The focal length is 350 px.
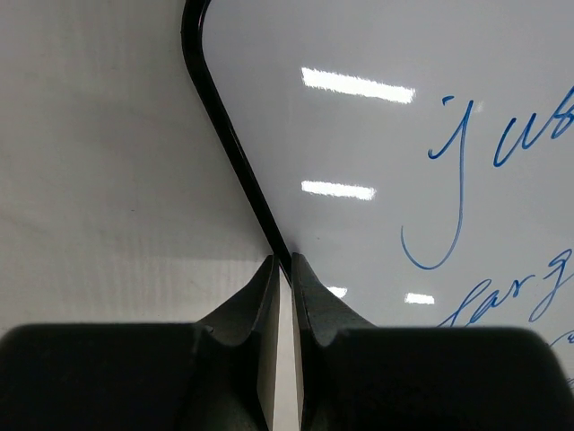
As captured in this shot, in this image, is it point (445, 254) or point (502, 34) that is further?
point (445, 254)

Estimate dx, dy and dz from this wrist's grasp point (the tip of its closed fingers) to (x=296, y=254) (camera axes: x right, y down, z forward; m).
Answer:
(0.005, -0.003, -0.004)

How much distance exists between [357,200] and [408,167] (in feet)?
0.077

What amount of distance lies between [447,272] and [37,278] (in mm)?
182

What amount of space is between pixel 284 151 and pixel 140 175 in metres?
0.052

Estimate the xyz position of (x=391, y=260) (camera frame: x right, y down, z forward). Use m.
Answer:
(0.047, 0.018, 0.162)

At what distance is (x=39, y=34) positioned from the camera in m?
0.100

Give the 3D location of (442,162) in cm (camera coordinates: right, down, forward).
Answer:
(6.1, -2.3, 13.9)

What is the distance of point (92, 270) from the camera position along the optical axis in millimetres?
142

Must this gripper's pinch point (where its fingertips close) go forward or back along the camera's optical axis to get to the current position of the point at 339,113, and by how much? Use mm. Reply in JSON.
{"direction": "back", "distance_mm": 26}

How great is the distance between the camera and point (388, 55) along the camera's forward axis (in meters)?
0.115

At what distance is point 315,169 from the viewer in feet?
0.436

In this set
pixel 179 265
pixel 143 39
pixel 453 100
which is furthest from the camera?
pixel 179 265

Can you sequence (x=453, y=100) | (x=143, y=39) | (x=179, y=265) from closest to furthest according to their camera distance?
(x=143, y=39), (x=453, y=100), (x=179, y=265)

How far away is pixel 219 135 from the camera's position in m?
0.121

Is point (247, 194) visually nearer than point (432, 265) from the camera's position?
Yes

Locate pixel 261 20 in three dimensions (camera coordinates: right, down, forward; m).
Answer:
(-0.008, -0.060, 0.105)

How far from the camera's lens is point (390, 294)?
17.3 centimetres

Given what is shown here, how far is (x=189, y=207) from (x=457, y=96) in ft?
0.350

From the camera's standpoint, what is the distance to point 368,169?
0.136m

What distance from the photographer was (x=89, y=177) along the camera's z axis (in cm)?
12.3

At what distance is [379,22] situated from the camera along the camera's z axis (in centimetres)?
11.0

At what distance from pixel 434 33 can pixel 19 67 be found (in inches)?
5.08

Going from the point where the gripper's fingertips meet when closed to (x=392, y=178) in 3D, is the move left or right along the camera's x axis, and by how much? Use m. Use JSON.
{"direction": "right", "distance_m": 0.042}

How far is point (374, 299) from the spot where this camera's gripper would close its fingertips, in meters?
0.054

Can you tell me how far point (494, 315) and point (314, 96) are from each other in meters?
0.158
